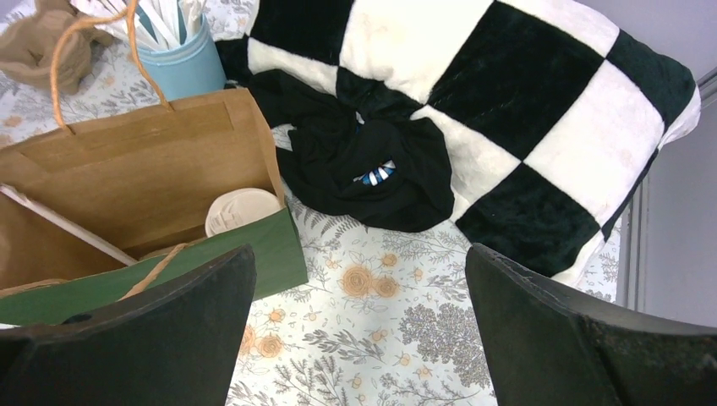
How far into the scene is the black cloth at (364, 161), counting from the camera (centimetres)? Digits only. 47.4
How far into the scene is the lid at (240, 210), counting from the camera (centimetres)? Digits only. 40.4
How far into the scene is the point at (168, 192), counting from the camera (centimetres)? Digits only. 38.7
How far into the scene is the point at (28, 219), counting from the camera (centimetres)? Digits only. 30.0
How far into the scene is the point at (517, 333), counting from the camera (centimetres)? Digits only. 10.1
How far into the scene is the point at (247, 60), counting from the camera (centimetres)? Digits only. 55.2
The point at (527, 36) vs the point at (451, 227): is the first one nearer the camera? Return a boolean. True
